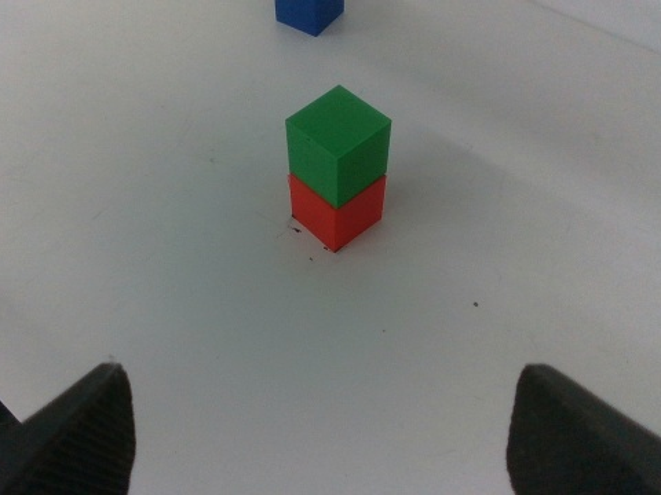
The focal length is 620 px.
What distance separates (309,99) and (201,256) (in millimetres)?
186

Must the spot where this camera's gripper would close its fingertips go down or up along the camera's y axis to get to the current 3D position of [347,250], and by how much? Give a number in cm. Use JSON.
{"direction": "up", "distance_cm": 2.9}

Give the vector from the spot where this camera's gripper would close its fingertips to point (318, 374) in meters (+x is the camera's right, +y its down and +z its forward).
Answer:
(-0.006, 0.053, 0.296)

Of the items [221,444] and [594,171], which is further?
[594,171]

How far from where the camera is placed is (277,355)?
0.422 metres

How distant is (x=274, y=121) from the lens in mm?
540

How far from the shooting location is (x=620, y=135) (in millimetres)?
537

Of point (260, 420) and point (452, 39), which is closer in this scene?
point (260, 420)

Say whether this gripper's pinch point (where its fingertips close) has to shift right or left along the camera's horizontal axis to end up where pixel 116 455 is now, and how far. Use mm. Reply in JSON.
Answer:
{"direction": "left", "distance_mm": 35}

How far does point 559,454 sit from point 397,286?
1.148 feet

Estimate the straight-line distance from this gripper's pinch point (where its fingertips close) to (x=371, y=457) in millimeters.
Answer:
286

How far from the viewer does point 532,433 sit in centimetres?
11.2

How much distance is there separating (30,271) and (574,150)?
0.442 meters

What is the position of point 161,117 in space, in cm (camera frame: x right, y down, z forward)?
(-15.0, -11.6, 54.5)

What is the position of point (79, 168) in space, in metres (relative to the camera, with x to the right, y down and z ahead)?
(-0.213, -0.067, 0.516)

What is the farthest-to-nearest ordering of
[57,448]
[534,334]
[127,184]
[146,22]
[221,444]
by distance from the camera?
[146,22] → [127,184] → [534,334] → [221,444] → [57,448]

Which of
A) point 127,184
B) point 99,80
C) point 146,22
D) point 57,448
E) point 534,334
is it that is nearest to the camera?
point 57,448

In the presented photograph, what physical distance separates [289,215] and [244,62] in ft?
0.595

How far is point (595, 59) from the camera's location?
1.928 feet

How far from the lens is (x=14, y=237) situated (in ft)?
1.569

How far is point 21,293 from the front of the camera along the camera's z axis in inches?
17.72

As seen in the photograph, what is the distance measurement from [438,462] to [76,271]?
290mm

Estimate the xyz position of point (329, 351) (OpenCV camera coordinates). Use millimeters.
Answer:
(-1, 71, 424)

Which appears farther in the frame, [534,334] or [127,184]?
[127,184]

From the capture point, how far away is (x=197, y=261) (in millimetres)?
463

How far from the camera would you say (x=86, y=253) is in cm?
46.9

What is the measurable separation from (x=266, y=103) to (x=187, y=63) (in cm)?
9.4
